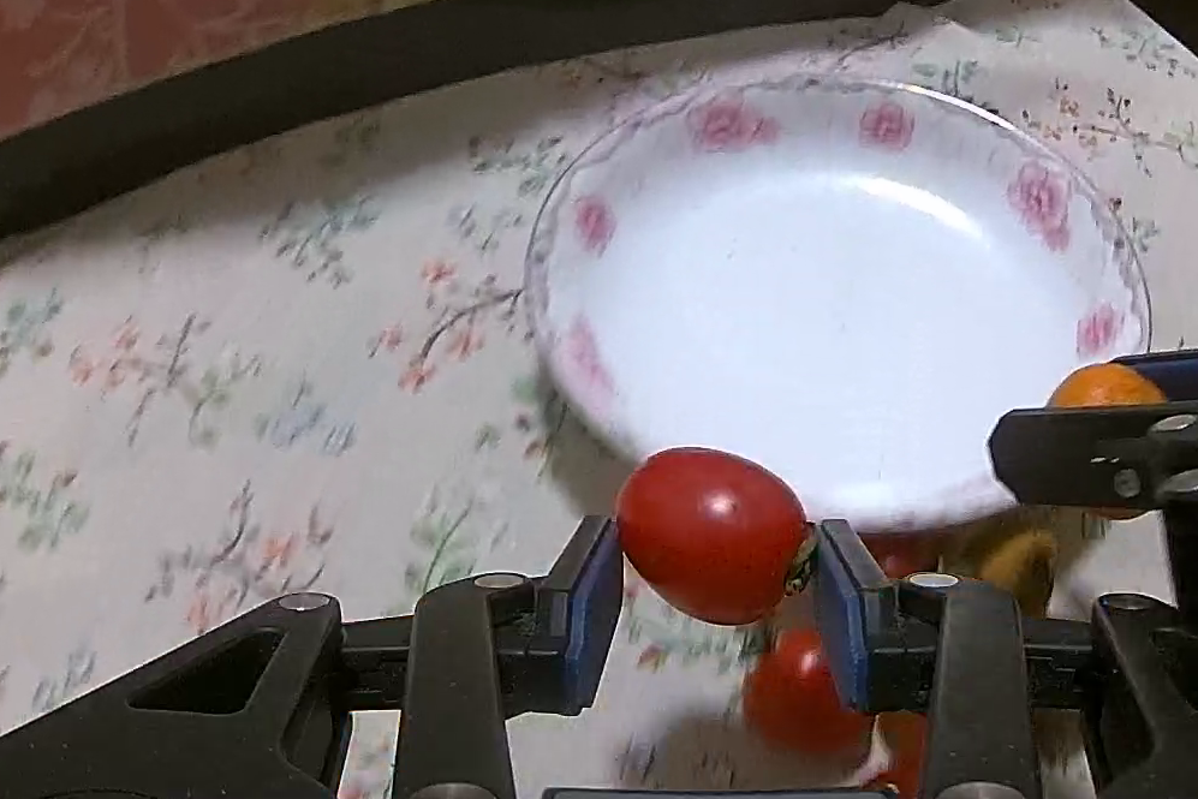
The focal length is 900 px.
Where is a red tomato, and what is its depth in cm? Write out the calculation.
Position in the image: (714, 531)
Opposite edges: (622, 489), (791, 573)
Apparent span = √((791 - 622)² + (573 - 489)²) = 189 px
Real span ≈ 3.1 cm
Distance = focal length × real span / apparent span = 900 × 3.1 / 189 = 14.8 cm
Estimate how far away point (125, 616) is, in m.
0.20
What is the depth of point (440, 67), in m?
0.35
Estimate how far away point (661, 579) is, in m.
0.14
